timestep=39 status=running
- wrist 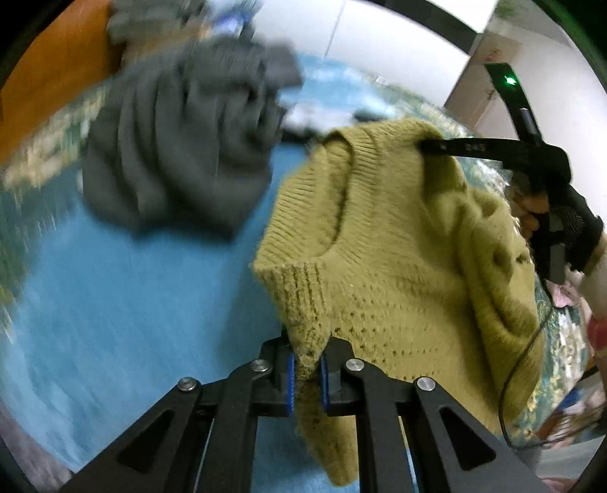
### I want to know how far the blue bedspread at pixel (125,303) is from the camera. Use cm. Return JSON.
{"answer_cm": 14.6}

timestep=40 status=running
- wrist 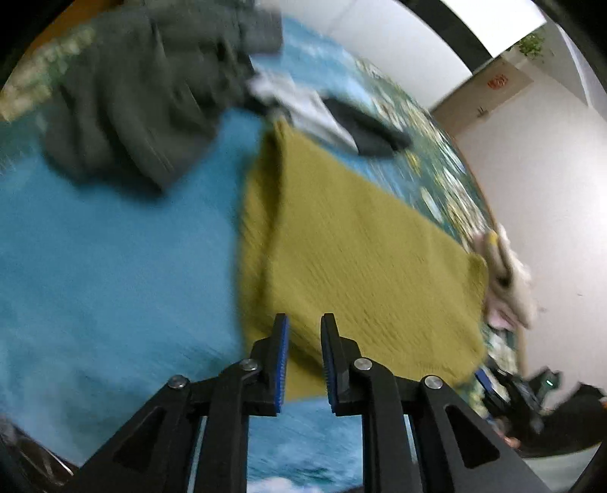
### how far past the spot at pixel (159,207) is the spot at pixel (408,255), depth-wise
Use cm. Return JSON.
{"answer_cm": 7.0}

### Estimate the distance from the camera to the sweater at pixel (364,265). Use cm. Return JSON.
{"answer_cm": 19.8}

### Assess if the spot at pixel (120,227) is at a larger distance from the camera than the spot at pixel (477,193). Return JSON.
{"answer": false}

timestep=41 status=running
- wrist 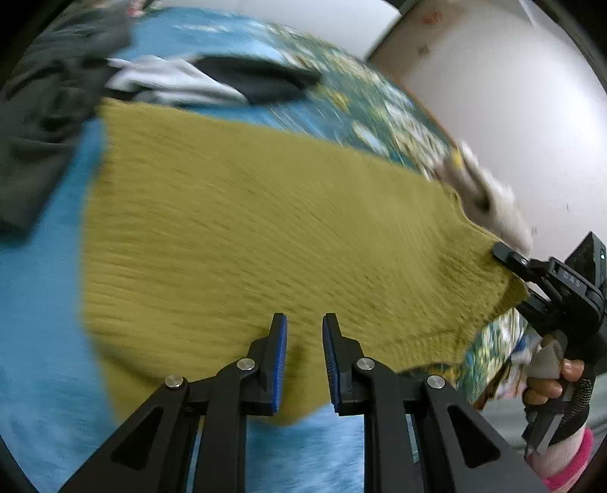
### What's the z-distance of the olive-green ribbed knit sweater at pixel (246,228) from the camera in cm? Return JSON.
{"answer_cm": 15.5}

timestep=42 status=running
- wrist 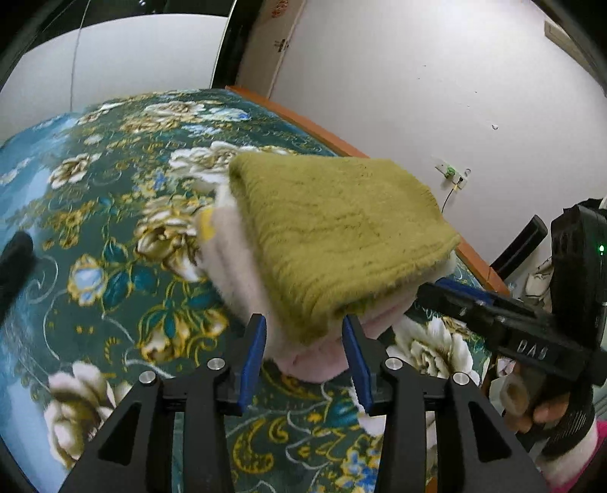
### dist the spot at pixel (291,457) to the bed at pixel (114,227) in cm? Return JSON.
{"answer_cm": 39.0}

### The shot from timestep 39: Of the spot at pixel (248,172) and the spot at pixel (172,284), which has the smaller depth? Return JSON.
{"answer": "spot at pixel (172,284)"}

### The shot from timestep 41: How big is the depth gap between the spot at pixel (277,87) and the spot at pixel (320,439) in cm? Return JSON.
{"answer_cm": 13.4}

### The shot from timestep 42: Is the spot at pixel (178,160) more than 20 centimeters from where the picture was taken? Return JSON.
{"answer": true}

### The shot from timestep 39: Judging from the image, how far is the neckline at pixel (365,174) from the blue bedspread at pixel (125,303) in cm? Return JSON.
{"answer_cm": 20.7}

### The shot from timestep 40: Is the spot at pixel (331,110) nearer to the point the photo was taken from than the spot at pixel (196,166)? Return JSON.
{"answer": false}

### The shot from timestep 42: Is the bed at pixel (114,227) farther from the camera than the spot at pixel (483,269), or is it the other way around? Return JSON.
{"answer": "spot at pixel (483,269)"}

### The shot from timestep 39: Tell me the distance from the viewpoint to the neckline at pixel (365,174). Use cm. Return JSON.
{"answer_cm": 14.2}

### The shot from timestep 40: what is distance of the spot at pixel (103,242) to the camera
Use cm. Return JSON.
{"answer_cm": 13.1}

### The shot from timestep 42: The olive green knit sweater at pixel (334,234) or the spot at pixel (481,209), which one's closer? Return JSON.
{"answer": "olive green knit sweater at pixel (334,234)"}

